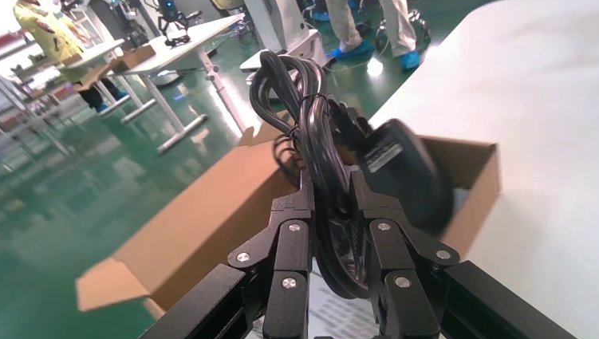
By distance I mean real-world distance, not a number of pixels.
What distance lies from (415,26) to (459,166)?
2.483m

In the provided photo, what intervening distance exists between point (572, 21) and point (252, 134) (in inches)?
18.08

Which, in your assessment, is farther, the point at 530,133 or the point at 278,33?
the point at 278,33

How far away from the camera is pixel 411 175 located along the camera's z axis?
0.240 metres

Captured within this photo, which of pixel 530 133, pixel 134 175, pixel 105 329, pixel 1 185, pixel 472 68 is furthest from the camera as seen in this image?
pixel 1 185

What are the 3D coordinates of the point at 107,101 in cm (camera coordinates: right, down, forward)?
(-247.1, -87.0, 454.5)

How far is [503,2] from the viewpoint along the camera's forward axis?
574mm

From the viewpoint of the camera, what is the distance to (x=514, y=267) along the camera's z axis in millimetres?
228

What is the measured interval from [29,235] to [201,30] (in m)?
1.989

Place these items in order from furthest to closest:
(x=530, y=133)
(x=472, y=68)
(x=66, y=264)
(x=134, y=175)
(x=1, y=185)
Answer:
1. (x=1, y=185)
2. (x=134, y=175)
3. (x=66, y=264)
4. (x=472, y=68)
5. (x=530, y=133)

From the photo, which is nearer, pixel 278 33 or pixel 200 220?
pixel 200 220

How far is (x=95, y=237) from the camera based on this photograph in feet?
6.900

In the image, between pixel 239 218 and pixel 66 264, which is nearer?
pixel 239 218

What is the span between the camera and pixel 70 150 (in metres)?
3.860

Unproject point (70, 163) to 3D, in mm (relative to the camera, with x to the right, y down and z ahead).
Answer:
(-2273, -61, 3496)

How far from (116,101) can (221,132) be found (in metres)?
2.734

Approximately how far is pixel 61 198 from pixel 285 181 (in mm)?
3156

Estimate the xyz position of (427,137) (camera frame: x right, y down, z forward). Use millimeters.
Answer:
(106, -26, 285)

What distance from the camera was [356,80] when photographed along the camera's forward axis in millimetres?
2332

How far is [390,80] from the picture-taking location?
212.6cm

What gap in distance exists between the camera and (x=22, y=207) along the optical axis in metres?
3.064

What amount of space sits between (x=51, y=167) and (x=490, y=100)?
4.306 metres

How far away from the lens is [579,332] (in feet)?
0.611
